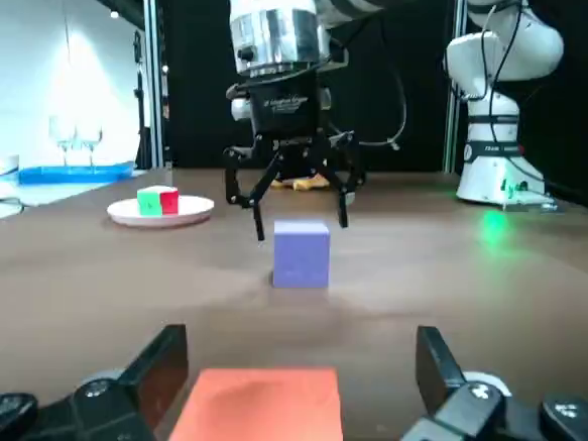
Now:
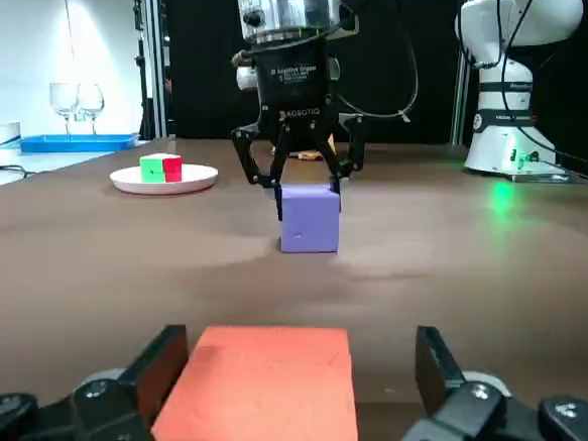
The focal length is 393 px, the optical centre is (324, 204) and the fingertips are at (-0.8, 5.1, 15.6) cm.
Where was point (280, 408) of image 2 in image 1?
out of view
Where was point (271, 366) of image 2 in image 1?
[264, 405]
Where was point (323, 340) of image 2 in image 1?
[312, 380]
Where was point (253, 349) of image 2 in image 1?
[247, 388]
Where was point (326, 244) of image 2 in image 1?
[317, 279]
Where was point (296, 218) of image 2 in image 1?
[287, 251]
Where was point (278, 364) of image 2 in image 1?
[270, 402]
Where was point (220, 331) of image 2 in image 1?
[215, 373]
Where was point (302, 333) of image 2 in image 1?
[292, 373]
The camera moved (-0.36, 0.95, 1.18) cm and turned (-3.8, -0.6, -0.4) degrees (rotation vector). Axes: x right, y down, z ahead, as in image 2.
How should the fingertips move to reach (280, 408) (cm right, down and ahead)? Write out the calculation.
In image 1: out of view, so can't triangulate
Estimated depth: about 12.3 cm
Right of the camera = (x - centre x) * depth / focal length = (280 - 324) * 12.3 / 393 = -1.4 cm
Down from the camera = (y - centre y) * depth / focal length = (408 - 204) * 12.3 / 393 = 6.4 cm
Offset = (right, down, depth) - fingertips = (-1.4, 6.4, 12.3) - (-0.8, 5.1, 15.6) = (-0.6, 1.3, -3.3) cm
Between the fingers? maybe
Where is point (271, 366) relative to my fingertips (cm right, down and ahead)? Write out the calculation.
In image 1: (264, 405)
Lens distortion: small
Corrected for the turn = (264, 405) rotated by (3.8, 0.6, 0.4) degrees = (269, 372)
Shift in y = 372 - 366 = 6 px, too small to triangulate
Estimated depth: about 14.3 cm
Right of the camera = (x - centre x) * depth / focal length = (271 - 324) * 14.3 / 393 = -1.9 cm
Down from the camera = (y - centre y) * depth / focal length = (366 - 204) * 14.3 / 393 = 5.9 cm
Offset = (right, down, depth) - fingertips = (-1.9, 5.9, 14.3) - (-0.8, 5.1, 15.6) = (-1.1, 0.8, -1.3) cm
Between the fingers? yes
